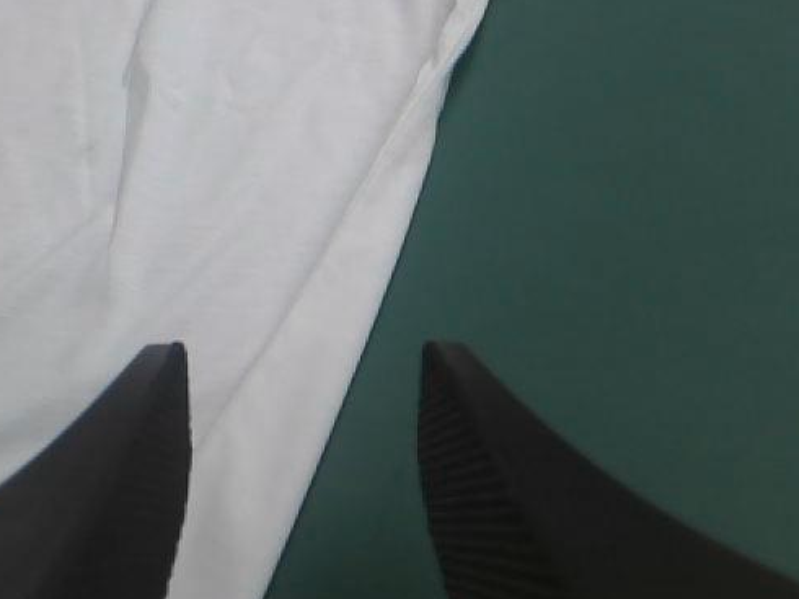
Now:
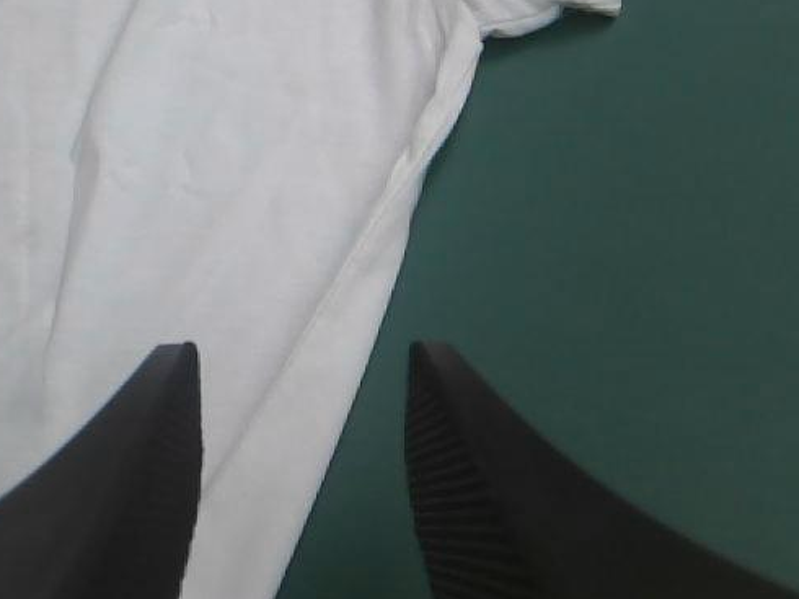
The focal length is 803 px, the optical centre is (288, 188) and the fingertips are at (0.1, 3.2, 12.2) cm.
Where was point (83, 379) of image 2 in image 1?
[143, 268]
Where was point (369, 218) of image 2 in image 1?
[399, 117]
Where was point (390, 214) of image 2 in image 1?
[418, 112]
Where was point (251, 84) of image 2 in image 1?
[285, 13]
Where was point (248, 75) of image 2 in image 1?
[282, 7]
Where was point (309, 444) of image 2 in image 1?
[351, 311]
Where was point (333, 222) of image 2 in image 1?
[365, 127]
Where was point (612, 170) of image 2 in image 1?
[622, 70]
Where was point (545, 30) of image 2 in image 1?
out of view
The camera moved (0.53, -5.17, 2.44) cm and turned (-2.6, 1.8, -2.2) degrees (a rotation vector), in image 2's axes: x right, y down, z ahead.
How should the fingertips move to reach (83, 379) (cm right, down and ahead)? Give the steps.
In image 1: (143, 268)
Lens distortion: small
Corrected for the turn = (143, 268) rotated by (2.6, -1.8, 2.2) degrees = (115, 226)
Parallax in y = 226 - 379 = -153 px
Pixels from centre = 226 - 188 = 38 px
Depth = (focal length * move down - pixels from centre * move ahead) / parallax = (803 * (-5.17) - 38 * 2.44) / (-153) = (-4151.51 - 92.72) / (-153) = -4244.23 / (-153) = 27.7 cm
Right of the camera = (x - centre x) * depth / focal length = (83 - 288) * 27.7 / 803 = -7.1 cm
Down from the camera = (y - centre y) * depth / focal length = (379 - 188) * 27.7 / 803 = 6.6 cm
Offset = (right, down, depth) - fingertips = (-7.1, 6.6, 27.7) - (0.1, 3.2, 12.2) = (-7.2, 3.4, 15.5) cm
Would the fingertips close on that exact spot? no
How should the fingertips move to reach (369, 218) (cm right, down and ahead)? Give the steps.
In image 1: (399, 117)
Lens distortion: small
Corrected for the turn = (399, 117) rotated by (2.6, -1.8, 2.2) degrees = (377, 84)
Parallax in y = 84 - 218 = -134 px
Pixels from centre = 84 - 188 = -104 px
Depth = (focal length * move down - pixels from centre * move ahead) / parallax = (803 * (-5.17) - (-104) * 2.44) / (-134) = (-4151.51 - (-253.76)) / (-134) = -3897.75 / (-134) = 29.1 cm
Right of the camera = (x - centre x) * depth / focal length = (369 - 288) * 29.1 / 803 = 2.9 cm
Down from the camera = (y - centre y) * depth / focal length = (218 - 188) * 29.1 / 803 = 1.1 cm
Offset = (right, down, depth) - fingertips = (2.9, 1.1, 29.1) - (0.1, 3.2, 12.2) = (2.8, -2.1, 16.9) cm
Would the fingertips close on that exact spot? no
